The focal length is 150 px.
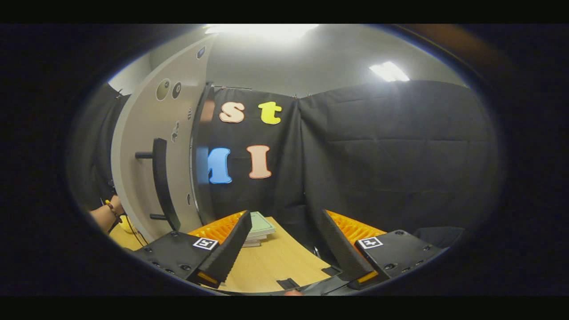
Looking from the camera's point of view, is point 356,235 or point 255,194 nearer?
point 356,235

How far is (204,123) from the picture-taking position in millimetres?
439

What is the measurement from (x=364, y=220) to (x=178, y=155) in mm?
864

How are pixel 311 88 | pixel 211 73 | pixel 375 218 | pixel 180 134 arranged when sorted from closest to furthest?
pixel 180 134, pixel 375 218, pixel 211 73, pixel 311 88

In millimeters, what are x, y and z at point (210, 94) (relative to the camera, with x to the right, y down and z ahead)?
(-266, -340, 431)

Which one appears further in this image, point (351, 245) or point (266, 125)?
point (266, 125)

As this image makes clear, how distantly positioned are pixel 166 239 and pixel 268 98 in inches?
47.03

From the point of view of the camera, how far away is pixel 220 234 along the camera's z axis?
0.330 feet

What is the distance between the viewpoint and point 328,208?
836 millimetres

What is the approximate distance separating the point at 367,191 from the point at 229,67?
4.648 ft

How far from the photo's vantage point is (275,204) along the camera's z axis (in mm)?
1068

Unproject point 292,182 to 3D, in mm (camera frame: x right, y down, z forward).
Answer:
(79, 71, 1036)

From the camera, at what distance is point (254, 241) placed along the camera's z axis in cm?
62.0

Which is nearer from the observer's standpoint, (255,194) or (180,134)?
(180,134)

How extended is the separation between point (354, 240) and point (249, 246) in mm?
632

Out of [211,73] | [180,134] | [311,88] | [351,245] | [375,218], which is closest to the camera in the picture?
[351,245]

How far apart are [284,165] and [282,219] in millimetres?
463

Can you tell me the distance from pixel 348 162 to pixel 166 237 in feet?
2.721

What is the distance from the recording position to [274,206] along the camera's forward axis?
1.072m

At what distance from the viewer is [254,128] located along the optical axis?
96.4cm

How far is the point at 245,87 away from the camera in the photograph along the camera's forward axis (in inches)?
36.46

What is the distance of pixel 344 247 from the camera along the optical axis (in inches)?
3.31

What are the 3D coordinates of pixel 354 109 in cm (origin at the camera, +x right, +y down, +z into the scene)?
(42.7, -43.2, 70.7)
